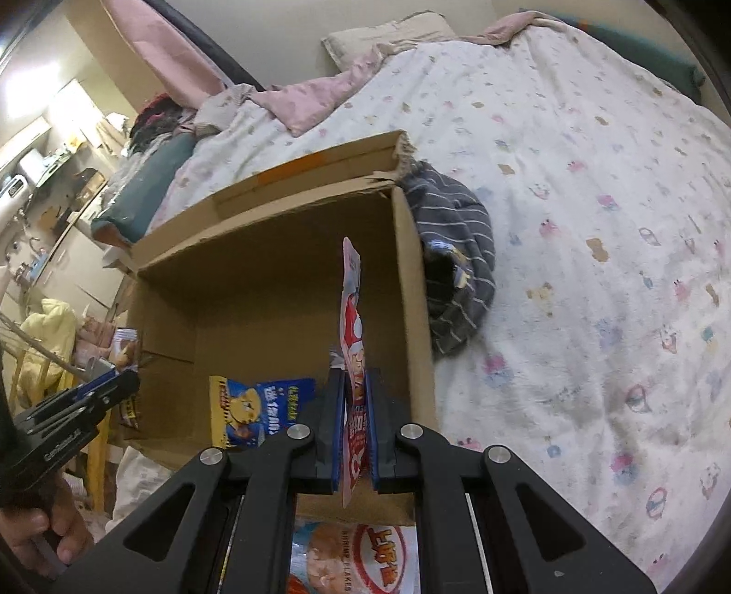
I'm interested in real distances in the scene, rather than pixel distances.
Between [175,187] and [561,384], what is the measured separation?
664mm

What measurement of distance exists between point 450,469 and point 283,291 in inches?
9.79

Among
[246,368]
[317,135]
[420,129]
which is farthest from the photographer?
[317,135]

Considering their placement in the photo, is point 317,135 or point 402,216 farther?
point 317,135

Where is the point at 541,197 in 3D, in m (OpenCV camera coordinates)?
(0.191, -0.109, 0.253)

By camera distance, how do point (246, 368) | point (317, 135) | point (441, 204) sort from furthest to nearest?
1. point (317, 135)
2. point (246, 368)
3. point (441, 204)

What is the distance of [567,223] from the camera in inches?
8.79

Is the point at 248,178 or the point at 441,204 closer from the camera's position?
the point at 441,204

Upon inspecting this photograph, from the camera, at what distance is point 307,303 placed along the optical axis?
267 mm

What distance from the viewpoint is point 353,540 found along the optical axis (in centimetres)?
12.9

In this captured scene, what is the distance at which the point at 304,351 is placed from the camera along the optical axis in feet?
0.826

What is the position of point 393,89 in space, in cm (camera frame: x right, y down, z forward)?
(6.9, -47.5, 52.2)

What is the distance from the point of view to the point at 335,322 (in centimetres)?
25.2

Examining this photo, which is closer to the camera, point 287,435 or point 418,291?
point 287,435

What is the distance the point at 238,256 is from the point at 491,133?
1.246 feet

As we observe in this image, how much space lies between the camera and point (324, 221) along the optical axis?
18.6cm

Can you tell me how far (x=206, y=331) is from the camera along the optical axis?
303 millimetres

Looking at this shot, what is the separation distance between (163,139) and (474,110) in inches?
32.86

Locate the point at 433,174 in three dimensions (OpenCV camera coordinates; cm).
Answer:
(7.9, -14.0, 29.8)

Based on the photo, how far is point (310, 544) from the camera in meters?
0.123

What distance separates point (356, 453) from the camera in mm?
106

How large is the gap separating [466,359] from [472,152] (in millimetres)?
281

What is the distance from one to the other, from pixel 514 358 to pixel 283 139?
69.0 cm
